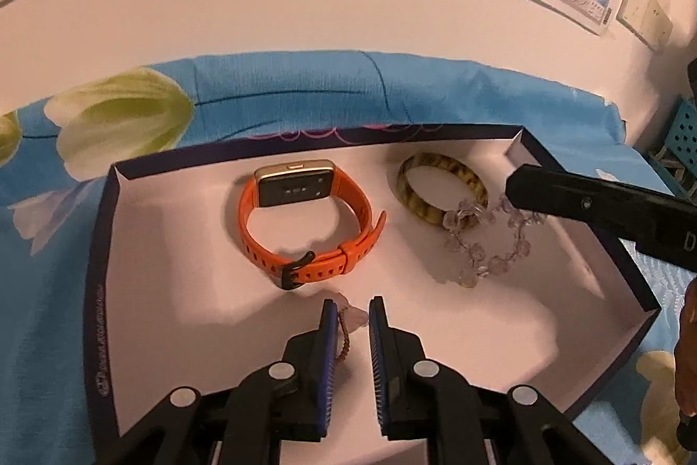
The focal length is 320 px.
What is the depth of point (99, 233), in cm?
11.4
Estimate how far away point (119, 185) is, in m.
0.140
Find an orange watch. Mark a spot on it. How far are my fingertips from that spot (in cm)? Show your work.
Where the fingertips would meet: pixel (349, 309), depth: about 13.1 cm
Orange watch: pixel (311, 179), depth: about 16.5 cm
Ahead = object depth - fingertip depth = 16.5 - 13.1 = 3.4 cm
Right of the fingertips: about -2.0 cm
Down from the fingertips: about -5.8 cm
Distance = sqrt(ahead^2 + right^2 + down^2) = sqrt(3.4^2 + (-2.0)^2 + (-5.8)^2) = 7.0 cm
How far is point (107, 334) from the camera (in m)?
0.096
